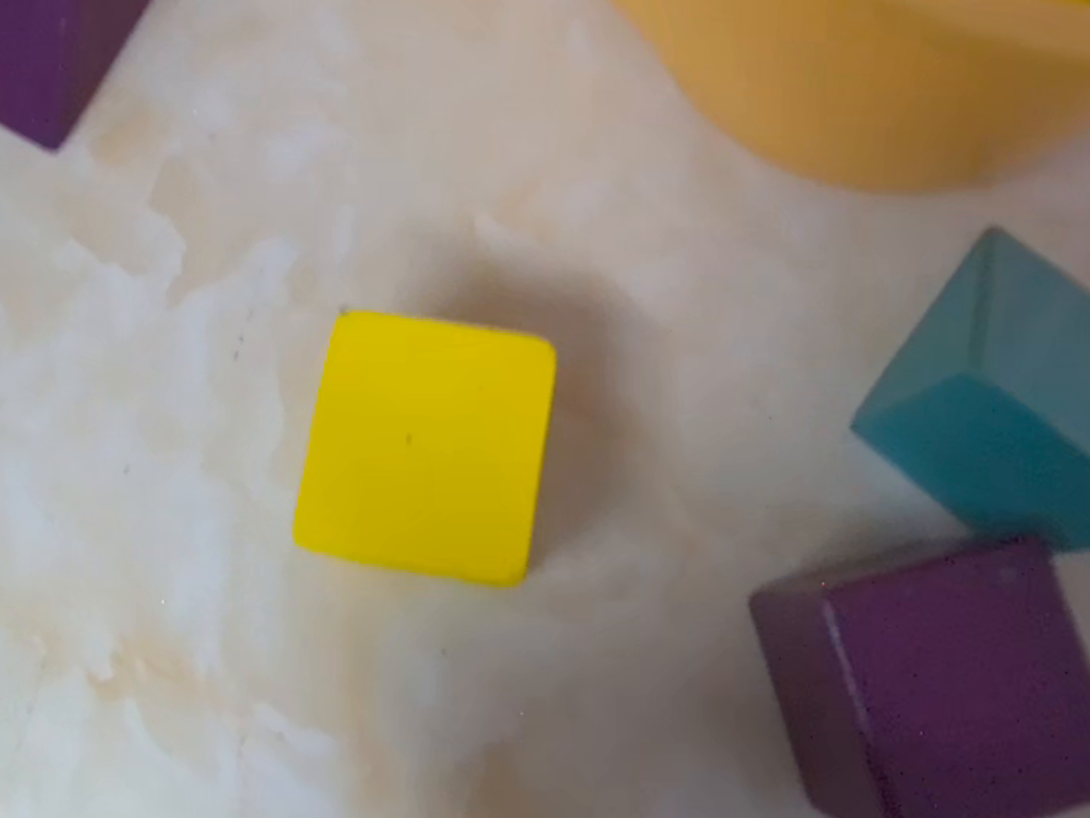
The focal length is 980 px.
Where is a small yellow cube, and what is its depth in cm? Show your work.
Location: (422, 443)
Edges: (310, 428), (542, 466)
Apparent size = √((542 - 310)² + (466 - 428)²) = 235 px
Actual size ≈ 3.0 cm
Depth = focal length · actual size / apparent size = 980 · 3.0 / 235 = 12.5 cm
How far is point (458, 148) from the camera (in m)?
0.166
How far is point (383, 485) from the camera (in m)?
0.125
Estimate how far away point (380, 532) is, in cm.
12.4
